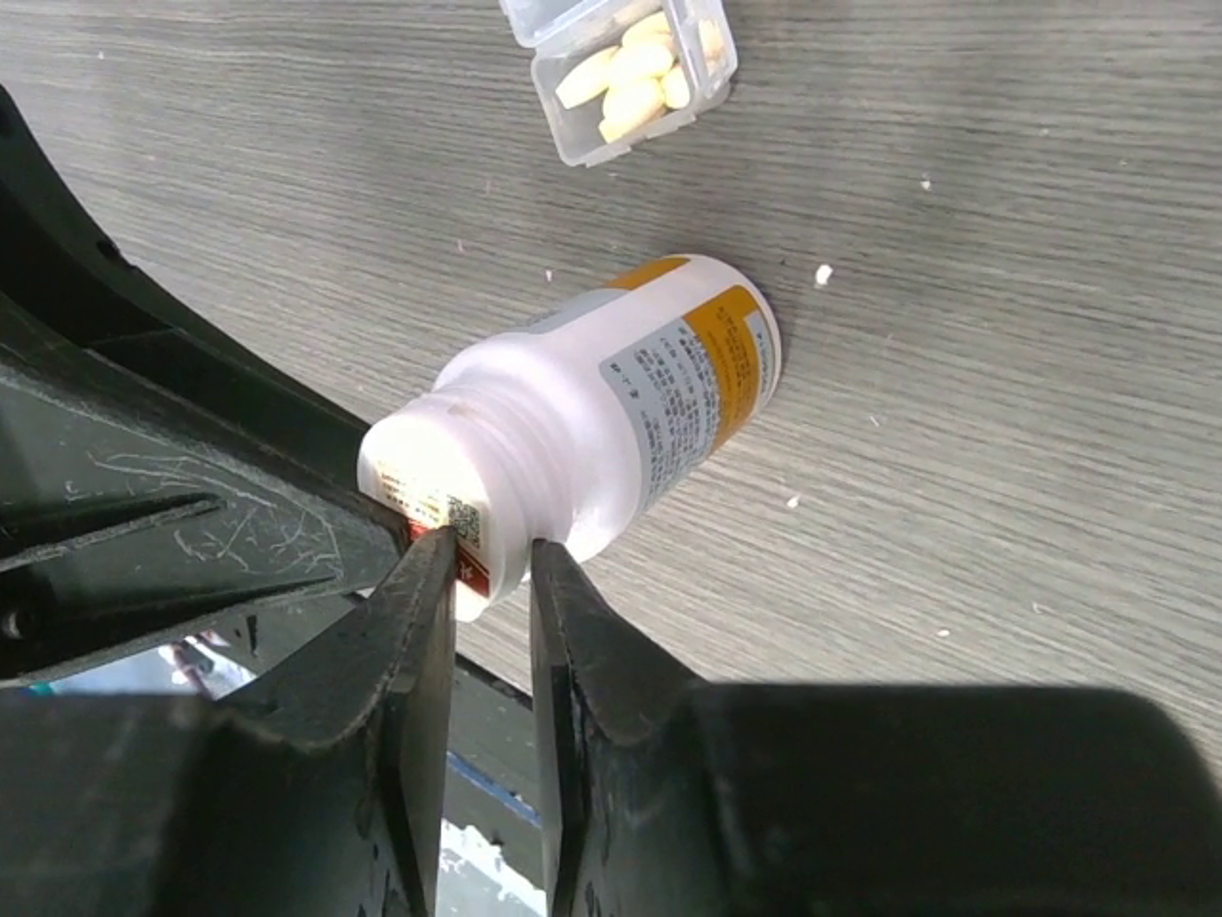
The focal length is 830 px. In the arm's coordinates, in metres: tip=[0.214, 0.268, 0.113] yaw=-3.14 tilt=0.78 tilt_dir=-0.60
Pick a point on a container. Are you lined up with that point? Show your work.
Container: pixel (587, 130)
Spot straight below the gripper: (490, 554)
Error right in the picture ≈ -0.041 m (measured in the arm's xy plane; from this camera angle, the point appears right of the landing spot)
Error up in the picture ≈ 0.063 m
Picture right, in the arm's axes = (cos(yaw), sin(yaw)) = (cos(-3.14), sin(-3.14)) = (-1.000, -0.002)
Picture up, in the arm's axes = (-sin(yaw), cos(yaw)) = (0.002, -1.000)
Move = error right × picture right + error up × picture up = -0.041 × (-1.000, -0.002) + 0.063 × (0.002, -1.000) = (0.041, -0.063) m
Goal = tip + move = (0.214, 0.268) + (0.041, -0.063) = (0.255, 0.205) m
Length of the move = √(0.041² + (-0.063)²) = 0.075 m
Lined up (within 0.02 m)? 0.075 ≥ 0.02, so no
